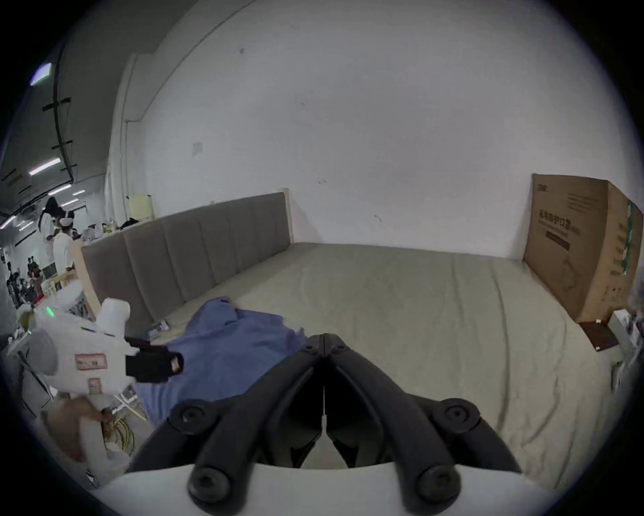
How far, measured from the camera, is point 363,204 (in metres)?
1.043

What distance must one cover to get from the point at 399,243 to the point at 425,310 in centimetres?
60.4

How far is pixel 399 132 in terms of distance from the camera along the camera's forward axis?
0.802 m

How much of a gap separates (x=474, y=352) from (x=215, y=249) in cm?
97.0

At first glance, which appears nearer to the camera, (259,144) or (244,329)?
(244,329)

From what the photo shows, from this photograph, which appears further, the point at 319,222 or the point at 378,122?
the point at 319,222

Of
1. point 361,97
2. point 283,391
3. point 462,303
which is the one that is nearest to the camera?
point 283,391

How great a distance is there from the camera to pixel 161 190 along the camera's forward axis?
2.126m

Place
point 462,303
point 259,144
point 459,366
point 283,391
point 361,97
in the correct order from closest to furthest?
point 283,391 → point 459,366 → point 462,303 → point 361,97 → point 259,144

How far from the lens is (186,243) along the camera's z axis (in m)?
0.627

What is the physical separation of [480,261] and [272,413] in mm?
1065

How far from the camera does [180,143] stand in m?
1.573

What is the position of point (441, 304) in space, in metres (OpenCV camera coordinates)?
(0.366, 0.142, 0.502)

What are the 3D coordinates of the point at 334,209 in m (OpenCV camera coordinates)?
(0.078, -0.298, 1.127)

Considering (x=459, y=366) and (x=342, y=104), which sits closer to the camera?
(x=459, y=366)

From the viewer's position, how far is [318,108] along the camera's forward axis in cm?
91.9

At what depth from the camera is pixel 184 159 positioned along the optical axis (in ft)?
5.335

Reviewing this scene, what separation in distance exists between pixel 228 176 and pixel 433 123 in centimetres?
154.2

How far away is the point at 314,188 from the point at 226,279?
2.417ft

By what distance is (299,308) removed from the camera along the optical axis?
577 millimetres

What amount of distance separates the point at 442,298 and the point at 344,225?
737 mm

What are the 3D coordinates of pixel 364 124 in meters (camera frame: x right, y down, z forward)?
(0.234, -0.733, 0.859)

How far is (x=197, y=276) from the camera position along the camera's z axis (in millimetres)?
682
